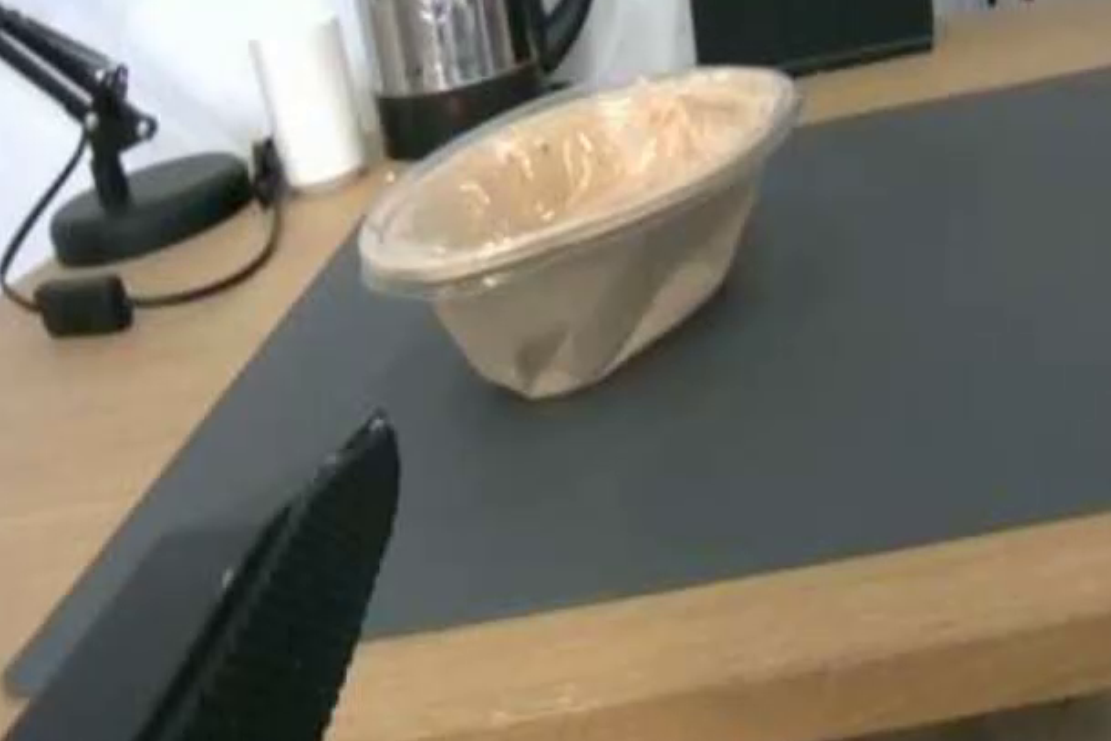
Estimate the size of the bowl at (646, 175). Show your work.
Actual size ≈ 18.5 cm
Edges: (441, 318), (787, 79)
Apparent size = √((787 − 441)² + (318 − 79)²) = 421 px
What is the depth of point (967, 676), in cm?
21.8
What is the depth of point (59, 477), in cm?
39.6
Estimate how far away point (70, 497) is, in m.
0.379
